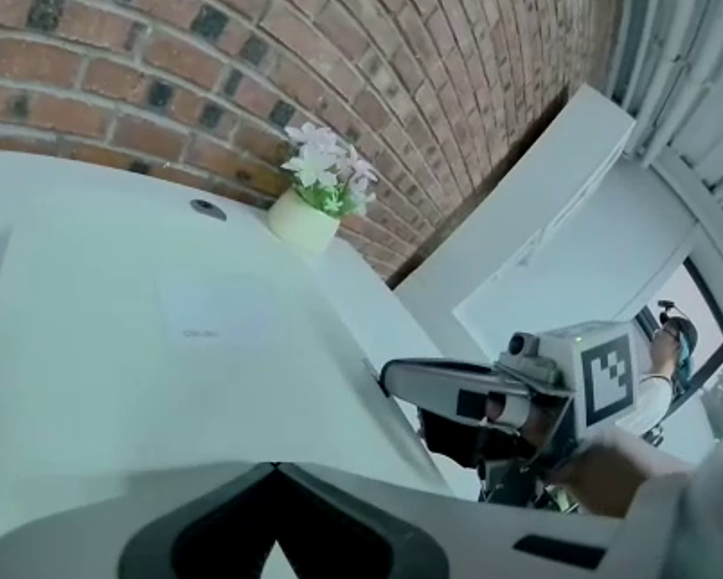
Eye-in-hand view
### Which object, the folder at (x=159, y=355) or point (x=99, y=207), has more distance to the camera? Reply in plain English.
My answer is point (x=99, y=207).

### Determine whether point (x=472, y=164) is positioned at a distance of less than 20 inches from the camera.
No

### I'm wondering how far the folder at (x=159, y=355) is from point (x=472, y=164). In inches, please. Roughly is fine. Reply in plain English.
45 inches or so.

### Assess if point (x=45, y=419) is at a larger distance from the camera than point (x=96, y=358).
No

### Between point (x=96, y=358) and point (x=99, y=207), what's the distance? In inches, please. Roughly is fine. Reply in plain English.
roughly 8 inches

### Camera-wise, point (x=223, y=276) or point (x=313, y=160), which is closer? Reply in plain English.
Point (x=223, y=276) is the nearer one.

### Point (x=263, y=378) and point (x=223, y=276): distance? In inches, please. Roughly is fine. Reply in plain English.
I'd say 5 inches.

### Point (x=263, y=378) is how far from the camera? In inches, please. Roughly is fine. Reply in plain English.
8 inches from the camera.

